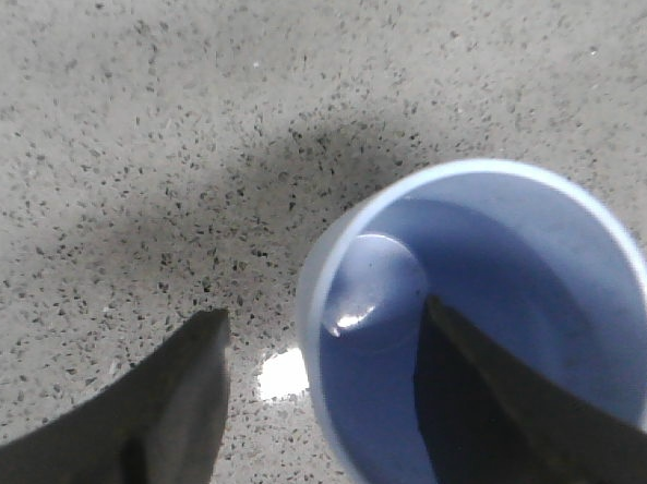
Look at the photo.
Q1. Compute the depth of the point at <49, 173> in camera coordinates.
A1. approximately 19.7 cm

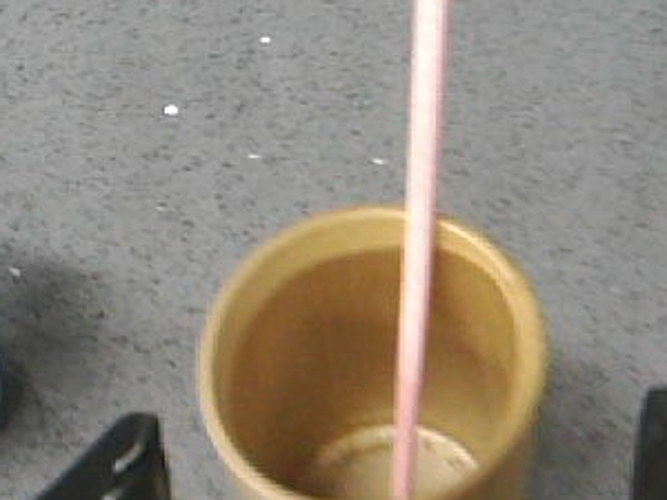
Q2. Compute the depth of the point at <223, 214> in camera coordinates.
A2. approximately 43.9 cm

